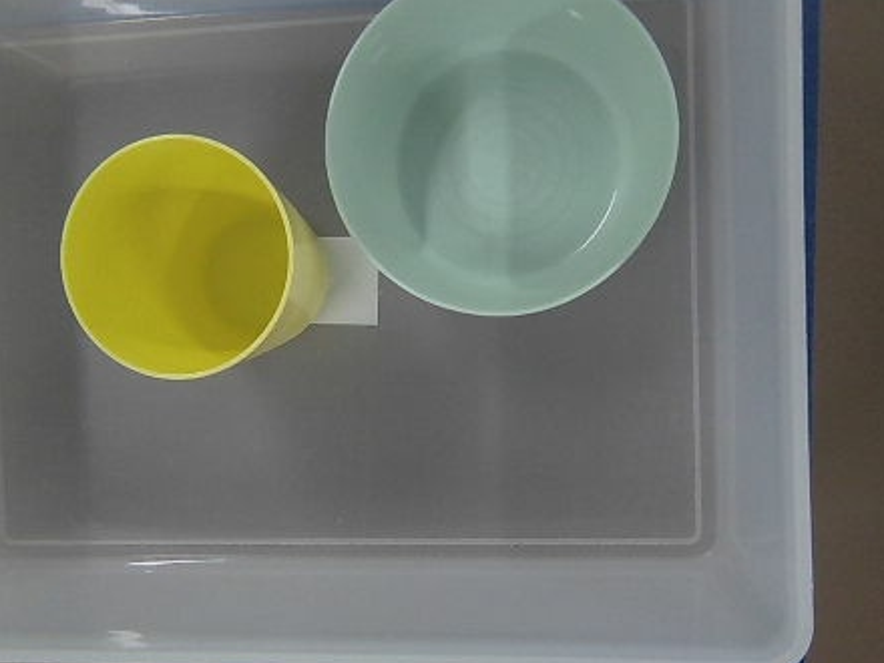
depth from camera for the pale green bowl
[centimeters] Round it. 36 cm
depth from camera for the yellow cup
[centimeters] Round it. 36 cm
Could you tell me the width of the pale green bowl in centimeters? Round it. 12 cm
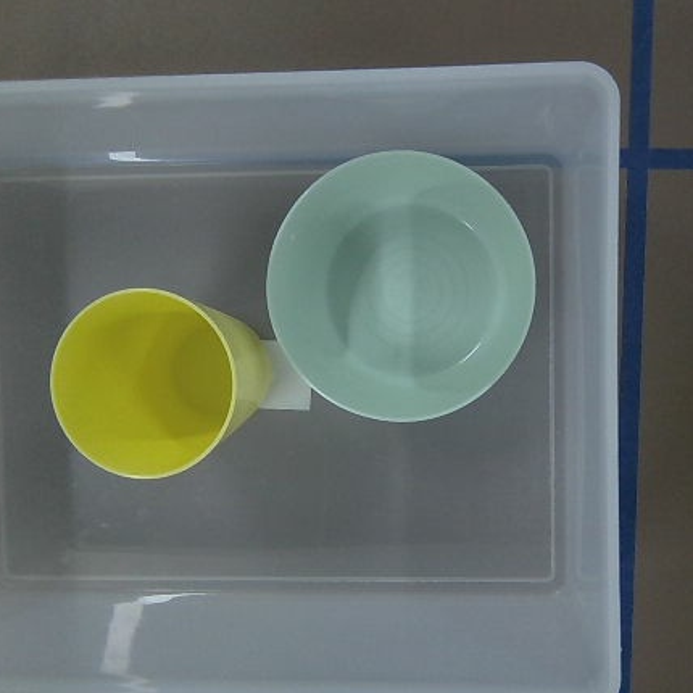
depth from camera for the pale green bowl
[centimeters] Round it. 37 cm
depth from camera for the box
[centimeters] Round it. 38 cm
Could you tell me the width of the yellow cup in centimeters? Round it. 8 cm
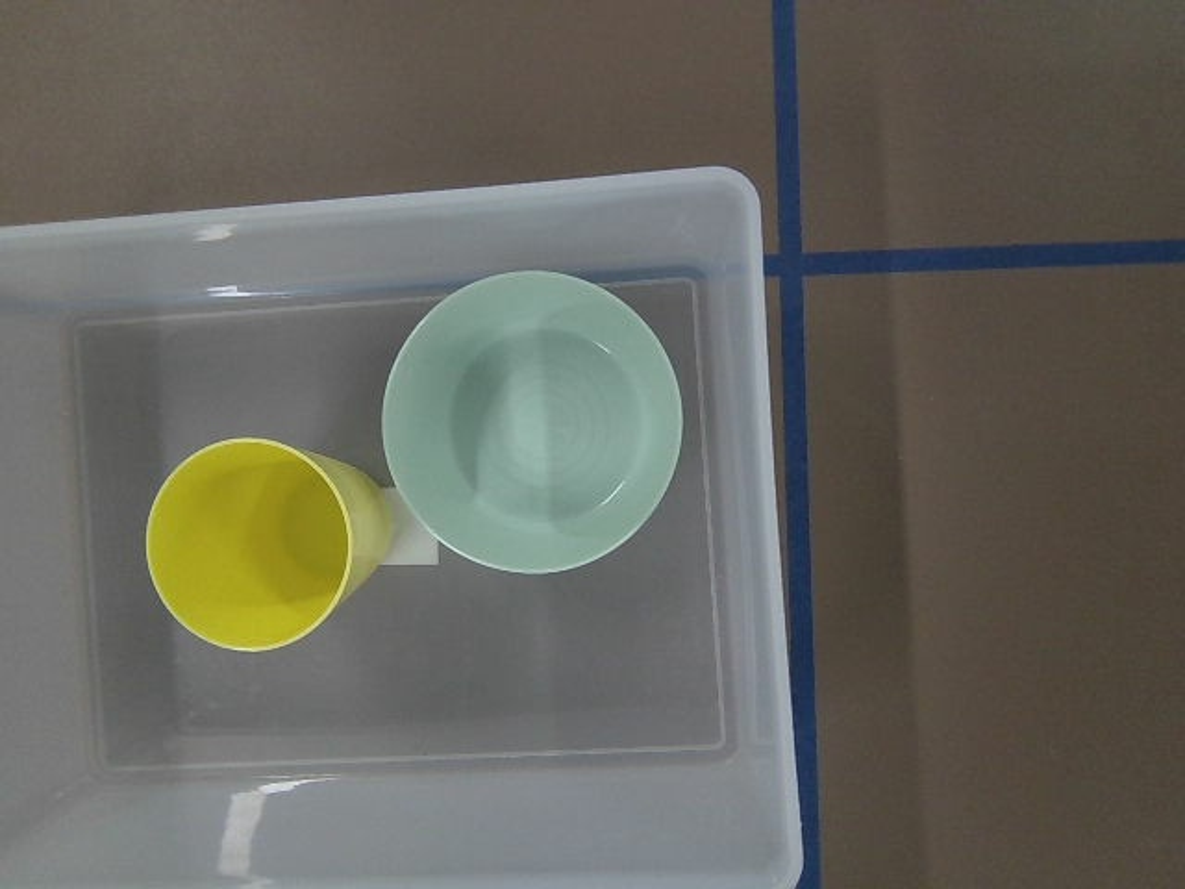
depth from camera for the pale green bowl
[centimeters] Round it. 38 cm
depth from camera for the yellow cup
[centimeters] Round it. 38 cm
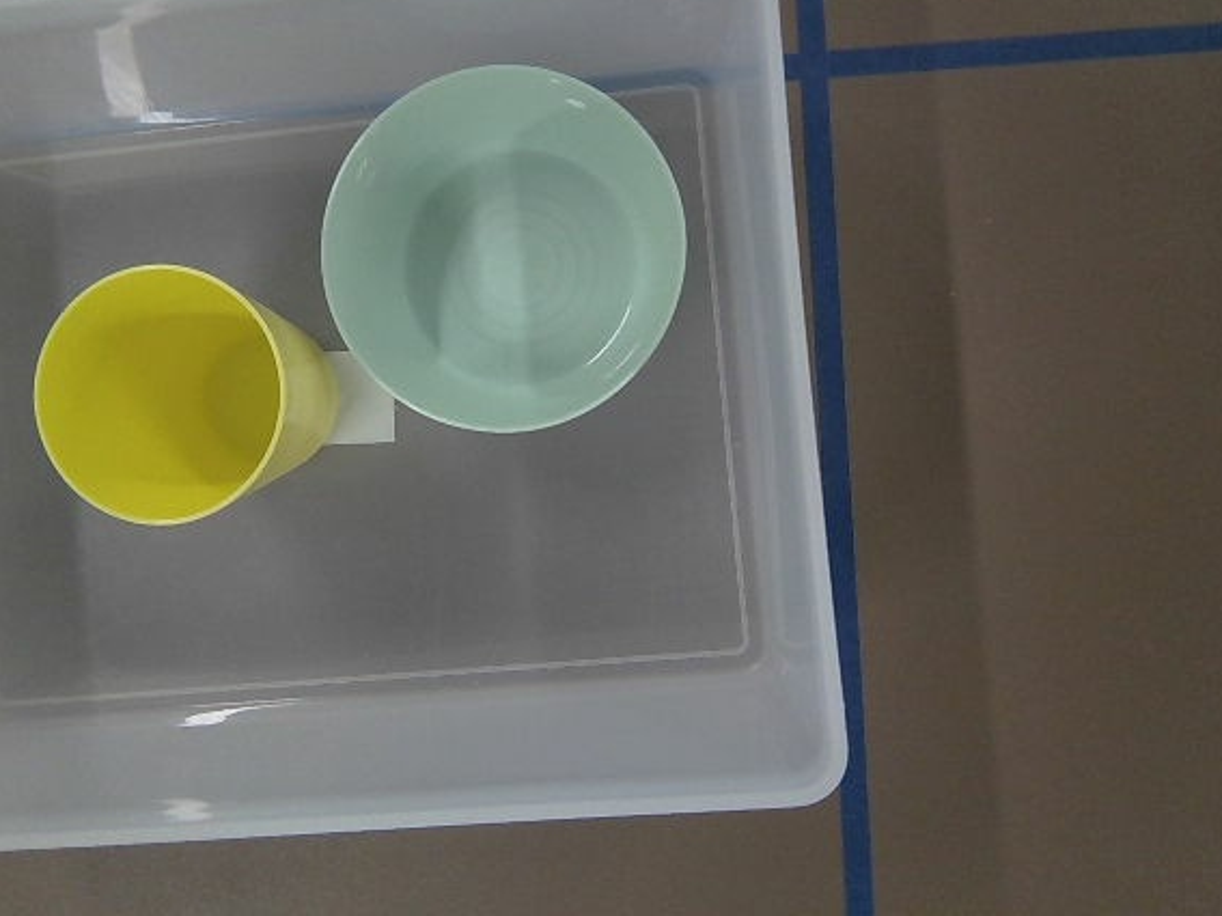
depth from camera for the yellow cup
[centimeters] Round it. 36 cm
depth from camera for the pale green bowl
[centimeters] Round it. 37 cm
